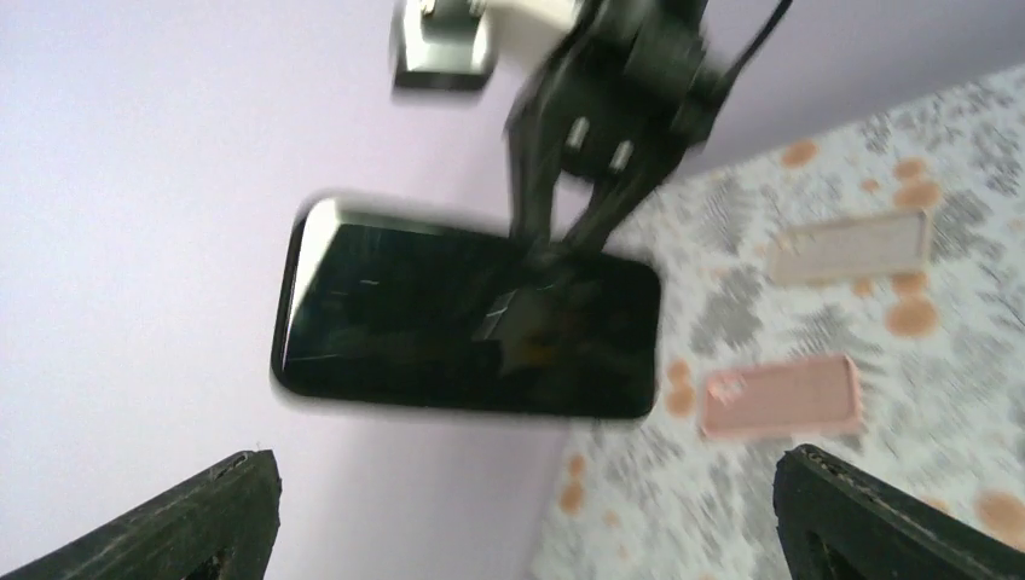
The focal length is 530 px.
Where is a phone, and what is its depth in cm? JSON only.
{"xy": [439, 317], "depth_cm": 19.8}
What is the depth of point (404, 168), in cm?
60.9
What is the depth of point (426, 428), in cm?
57.5
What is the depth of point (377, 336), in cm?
19.1
